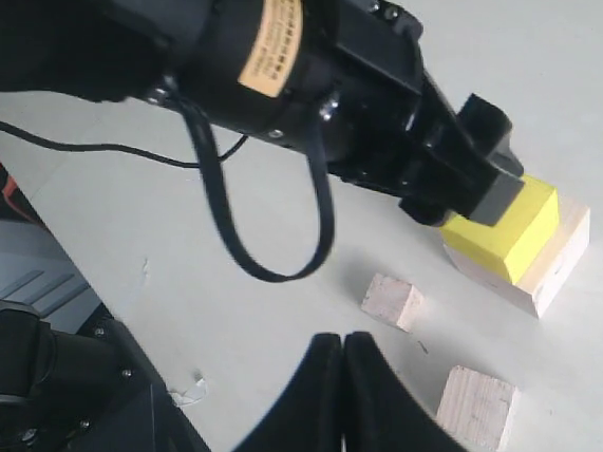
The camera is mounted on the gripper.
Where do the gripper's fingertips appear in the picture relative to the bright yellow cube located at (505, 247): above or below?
below

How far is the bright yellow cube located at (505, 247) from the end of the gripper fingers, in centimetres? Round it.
25 cm

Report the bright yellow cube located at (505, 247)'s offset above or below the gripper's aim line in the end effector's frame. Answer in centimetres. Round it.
down 6 cm

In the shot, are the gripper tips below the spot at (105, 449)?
no

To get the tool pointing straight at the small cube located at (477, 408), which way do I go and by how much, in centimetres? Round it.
right 11 cm, down 20 cm

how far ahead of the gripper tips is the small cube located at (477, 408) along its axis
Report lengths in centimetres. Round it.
22 cm

